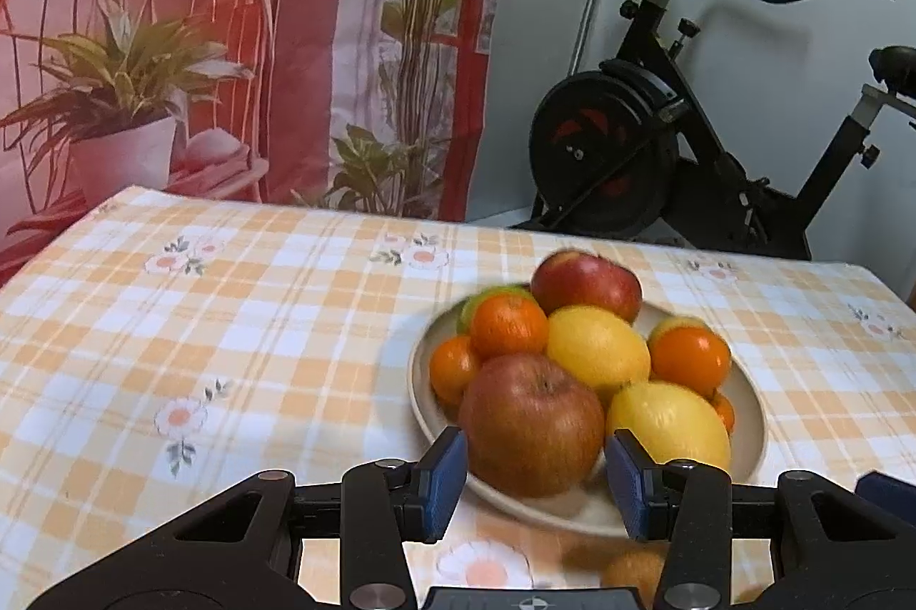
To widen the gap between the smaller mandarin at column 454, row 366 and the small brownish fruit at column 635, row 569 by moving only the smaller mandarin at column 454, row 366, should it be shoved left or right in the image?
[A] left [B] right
A

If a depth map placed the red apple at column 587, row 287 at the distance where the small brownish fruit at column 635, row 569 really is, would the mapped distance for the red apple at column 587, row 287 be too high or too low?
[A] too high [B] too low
B

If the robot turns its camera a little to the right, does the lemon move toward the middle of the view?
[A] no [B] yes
B

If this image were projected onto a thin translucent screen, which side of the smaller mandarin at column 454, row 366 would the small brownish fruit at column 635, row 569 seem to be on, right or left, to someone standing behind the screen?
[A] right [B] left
B

